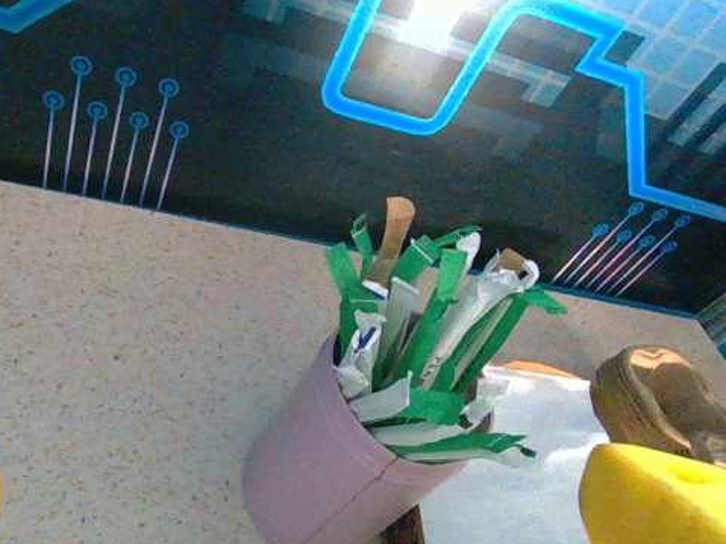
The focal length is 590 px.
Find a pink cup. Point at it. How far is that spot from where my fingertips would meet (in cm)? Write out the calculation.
Where the fingertips would meet: at (285, 474), depth ≈ 9.3 cm
Pink cup: at (326, 487), depth ≈ 33.2 cm
Forward = object depth - fingertip depth = 33.2 - 9.3 = 23.9 cm
Right of the fingertips ≈ 2.7 cm
Down from the fingertips ≈ 9.5 cm
Straight-line distance = √(forward² + right² + down²) = √(23.9² + 2.7² + 9.5²) = 25.9 cm
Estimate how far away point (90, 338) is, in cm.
45.7
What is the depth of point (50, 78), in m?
0.49
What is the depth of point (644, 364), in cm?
56.1
